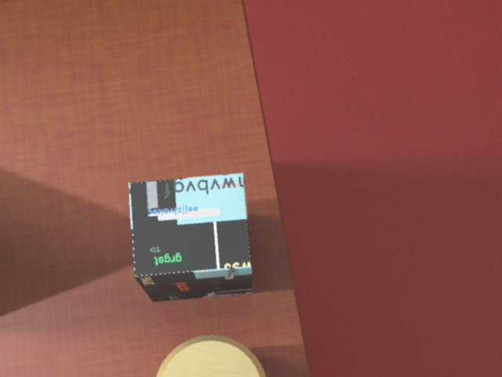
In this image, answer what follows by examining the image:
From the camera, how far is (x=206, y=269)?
63.7 cm

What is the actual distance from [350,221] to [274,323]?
32.72 inches

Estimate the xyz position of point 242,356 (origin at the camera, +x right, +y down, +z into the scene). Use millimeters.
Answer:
(-5, 109, 635)

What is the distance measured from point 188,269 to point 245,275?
0.157ft

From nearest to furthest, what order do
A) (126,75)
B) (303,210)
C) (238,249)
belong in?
(238,249), (126,75), (303,210)

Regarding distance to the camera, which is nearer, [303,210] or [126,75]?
[126,75]

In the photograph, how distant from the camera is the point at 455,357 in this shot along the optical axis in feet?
4.968

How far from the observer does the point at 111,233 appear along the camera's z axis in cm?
76.7

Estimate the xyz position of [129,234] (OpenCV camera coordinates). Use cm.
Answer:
(-9.5, 3.6, 76.7)

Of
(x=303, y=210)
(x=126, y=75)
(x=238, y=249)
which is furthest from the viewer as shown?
(x=303, y=210)

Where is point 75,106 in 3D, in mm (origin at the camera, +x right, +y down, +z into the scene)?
(-141, -66, 793)

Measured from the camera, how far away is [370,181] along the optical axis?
1.583 meters

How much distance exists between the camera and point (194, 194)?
2.129 feet

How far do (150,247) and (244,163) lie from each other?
0.163m

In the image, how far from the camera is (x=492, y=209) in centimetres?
157.1

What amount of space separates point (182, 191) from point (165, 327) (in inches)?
5.73

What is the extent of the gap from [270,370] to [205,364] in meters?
0.118

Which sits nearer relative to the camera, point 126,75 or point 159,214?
point 159,214

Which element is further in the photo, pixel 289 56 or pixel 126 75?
pixel 289 56

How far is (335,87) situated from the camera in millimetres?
1622

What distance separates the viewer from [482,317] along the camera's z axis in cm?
152.9

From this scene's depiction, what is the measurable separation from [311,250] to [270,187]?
791mm

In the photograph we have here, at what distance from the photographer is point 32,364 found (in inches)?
29.25
